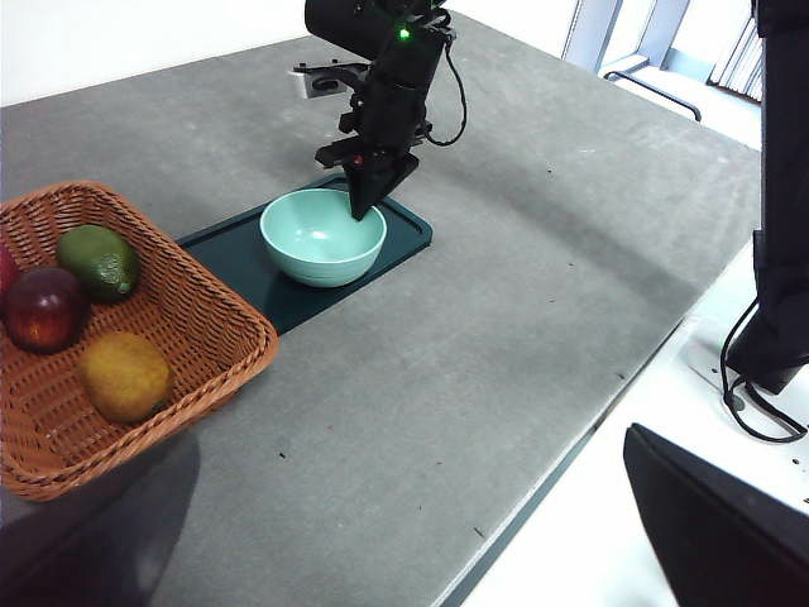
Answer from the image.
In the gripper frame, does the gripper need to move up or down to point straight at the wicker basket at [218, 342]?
Move the gripper down.
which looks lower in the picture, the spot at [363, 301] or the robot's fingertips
In the picture, the robot's fingertips appear lower than the spot at [363, 301].
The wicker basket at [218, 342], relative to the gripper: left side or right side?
Easy: left.
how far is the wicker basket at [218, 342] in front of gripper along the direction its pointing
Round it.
Something like 33 centimeters.
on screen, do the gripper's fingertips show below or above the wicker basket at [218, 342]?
In the image, the gripper's fingertips are below the wicker basket at [218, 342].
